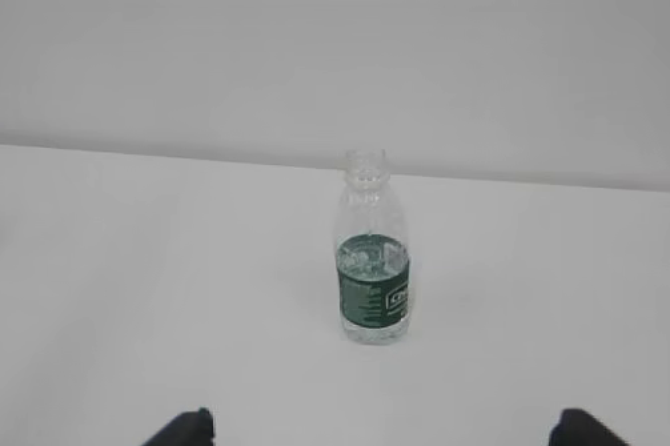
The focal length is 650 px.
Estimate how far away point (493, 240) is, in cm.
65.4
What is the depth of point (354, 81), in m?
0.692
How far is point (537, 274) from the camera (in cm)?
61.7
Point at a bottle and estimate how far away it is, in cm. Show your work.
Location: (372, 253)
Edges: (336, 250), (406, 244)
Apparent size = √((406 − 336)² + (250 − 244)²) = 70 px
Physical size ≈ 5.4 cm
Distance from the camera = focal length × physical size / apparent size = 650 × 5.4 / 70 = 50.1 cm
